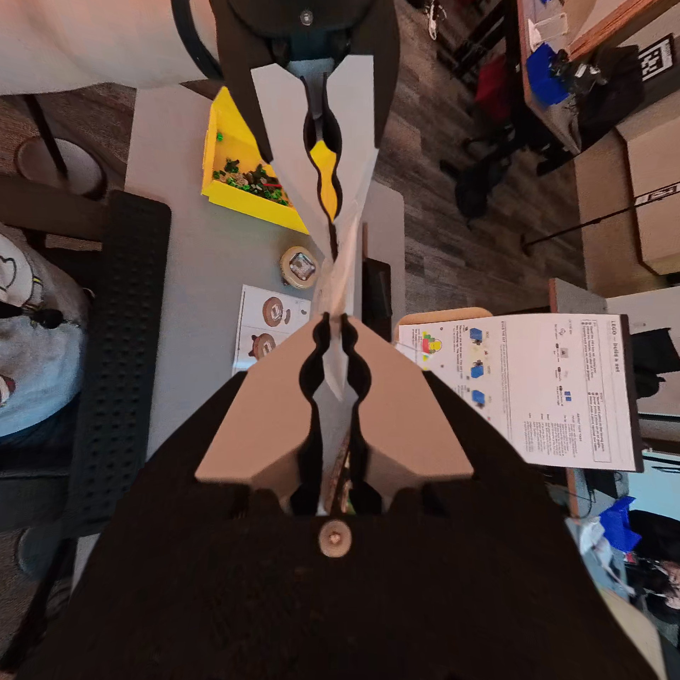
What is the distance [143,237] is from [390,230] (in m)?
0.695

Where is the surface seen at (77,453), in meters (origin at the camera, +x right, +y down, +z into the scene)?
(-0.429, 0.186, 0.467)

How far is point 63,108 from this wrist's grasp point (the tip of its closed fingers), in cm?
165.5

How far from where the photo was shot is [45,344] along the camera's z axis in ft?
1.424

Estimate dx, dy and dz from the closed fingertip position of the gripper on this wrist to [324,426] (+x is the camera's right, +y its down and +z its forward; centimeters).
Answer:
(-3.7, 23.8, 58.3)

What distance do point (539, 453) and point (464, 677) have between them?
0.619 m

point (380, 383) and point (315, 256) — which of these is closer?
point (380, 383)

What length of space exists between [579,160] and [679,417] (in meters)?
3.765

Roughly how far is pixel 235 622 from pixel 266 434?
1.43 inches

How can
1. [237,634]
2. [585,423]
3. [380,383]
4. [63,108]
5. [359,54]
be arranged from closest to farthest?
[237,634] < [380,383] < [359,54] < [585,423] < [63,108]

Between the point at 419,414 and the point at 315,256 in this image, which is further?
the point at 315,256

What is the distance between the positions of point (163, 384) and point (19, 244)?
290 millimetres

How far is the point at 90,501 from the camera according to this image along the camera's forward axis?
1.535 feet

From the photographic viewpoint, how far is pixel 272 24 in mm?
134

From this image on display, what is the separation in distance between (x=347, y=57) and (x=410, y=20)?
3.354m

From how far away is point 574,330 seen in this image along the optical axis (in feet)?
1.788

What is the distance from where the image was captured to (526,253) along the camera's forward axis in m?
3.022

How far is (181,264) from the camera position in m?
0.598

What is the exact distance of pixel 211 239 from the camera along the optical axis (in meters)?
0.636

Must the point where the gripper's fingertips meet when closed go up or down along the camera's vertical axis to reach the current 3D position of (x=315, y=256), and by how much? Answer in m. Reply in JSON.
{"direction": "up", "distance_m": 0.214}

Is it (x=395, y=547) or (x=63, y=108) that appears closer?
(x=395, y=547)

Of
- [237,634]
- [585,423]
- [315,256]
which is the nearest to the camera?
[237,634]

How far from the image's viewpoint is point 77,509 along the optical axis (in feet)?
1.505

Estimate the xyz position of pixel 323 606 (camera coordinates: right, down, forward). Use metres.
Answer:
(-0.002, 0.040, 0.043)

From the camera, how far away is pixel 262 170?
70.9cm

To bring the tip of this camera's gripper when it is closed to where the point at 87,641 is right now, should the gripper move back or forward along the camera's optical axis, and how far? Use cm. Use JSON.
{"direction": "back", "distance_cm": 11.3}

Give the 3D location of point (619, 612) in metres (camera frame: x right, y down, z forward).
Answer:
(1.305, 1.272, 1.331)
